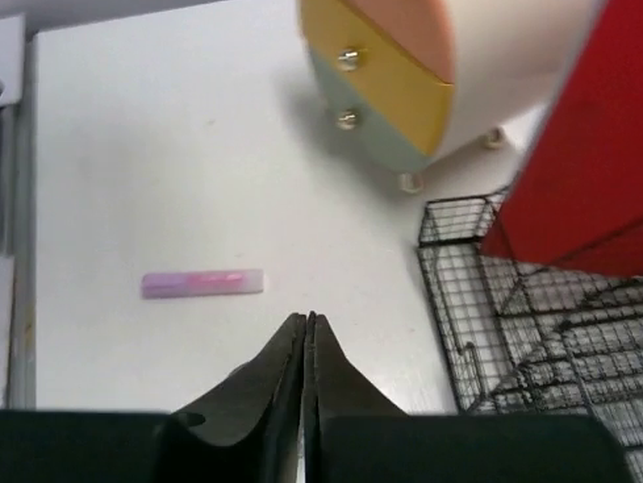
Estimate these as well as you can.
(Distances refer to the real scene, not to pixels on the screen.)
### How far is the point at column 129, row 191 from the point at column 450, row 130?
About 35.4 centimeters.

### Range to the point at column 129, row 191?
About 58.2 centimeters.

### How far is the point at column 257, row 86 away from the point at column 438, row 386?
About 44.1 centimeters.

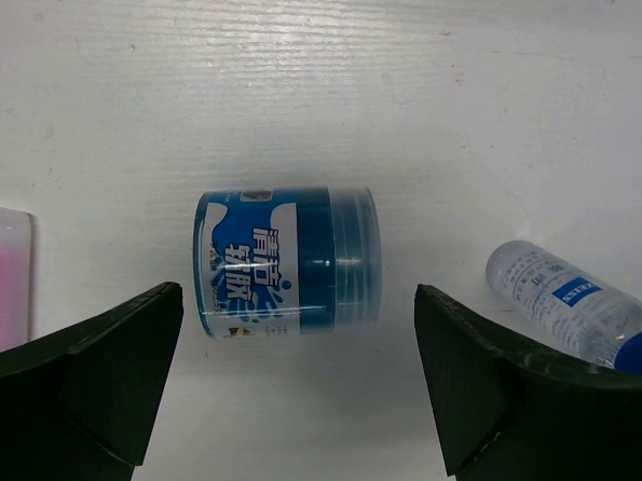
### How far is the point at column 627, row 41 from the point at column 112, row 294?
About 28.5 centimeters.

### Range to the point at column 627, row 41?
About 20.3 centimeters.

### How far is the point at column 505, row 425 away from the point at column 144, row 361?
About 9.2 centimeters.

